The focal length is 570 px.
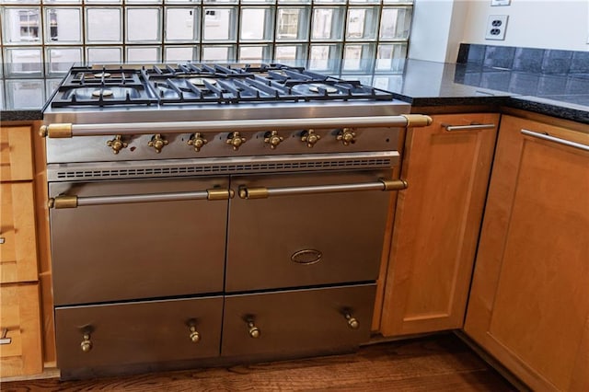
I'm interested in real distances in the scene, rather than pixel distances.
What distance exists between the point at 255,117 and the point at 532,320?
0.89 metres

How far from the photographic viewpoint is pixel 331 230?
1.54 metres

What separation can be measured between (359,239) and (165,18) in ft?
3.53

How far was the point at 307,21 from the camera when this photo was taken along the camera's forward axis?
2203mm

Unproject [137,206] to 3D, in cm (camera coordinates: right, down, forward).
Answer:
(-37, 3, 136)

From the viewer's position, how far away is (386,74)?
76.3 inches

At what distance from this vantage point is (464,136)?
1.56 metres

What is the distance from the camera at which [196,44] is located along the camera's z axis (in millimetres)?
2088

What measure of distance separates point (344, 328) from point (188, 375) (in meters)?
0.47

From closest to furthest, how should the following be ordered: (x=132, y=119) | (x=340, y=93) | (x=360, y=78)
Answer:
(x=132, y=119)
(x=340, y=93)
(x=360, y=78)

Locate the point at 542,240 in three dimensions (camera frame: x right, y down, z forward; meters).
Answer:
(0.63, 0.11, 1.45)

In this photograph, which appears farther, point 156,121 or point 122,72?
point 122,72

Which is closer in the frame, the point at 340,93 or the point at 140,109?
the point at 140,109

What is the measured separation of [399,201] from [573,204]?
43cm

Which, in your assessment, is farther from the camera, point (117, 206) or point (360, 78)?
point (360, 78)

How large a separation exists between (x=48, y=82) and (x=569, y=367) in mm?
1580

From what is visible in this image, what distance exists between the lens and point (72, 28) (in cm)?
194

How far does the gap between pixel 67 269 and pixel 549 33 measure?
5.86 feet

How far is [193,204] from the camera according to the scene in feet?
4.56

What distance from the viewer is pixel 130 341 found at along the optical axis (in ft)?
4.89

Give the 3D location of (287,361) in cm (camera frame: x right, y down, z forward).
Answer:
(-2, 50, 172)

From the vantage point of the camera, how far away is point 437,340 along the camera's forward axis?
6.18 ft

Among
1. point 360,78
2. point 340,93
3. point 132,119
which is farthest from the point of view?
point 360,78
